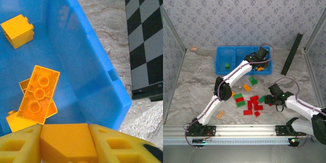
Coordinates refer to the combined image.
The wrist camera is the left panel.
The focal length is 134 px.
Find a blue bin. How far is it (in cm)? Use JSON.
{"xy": [89, 78], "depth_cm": 16.1}
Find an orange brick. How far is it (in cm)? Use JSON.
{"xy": [67, 146], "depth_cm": 7.2}
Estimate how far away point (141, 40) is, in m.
0.241
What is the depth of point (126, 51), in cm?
27.4
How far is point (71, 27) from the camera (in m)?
0.160
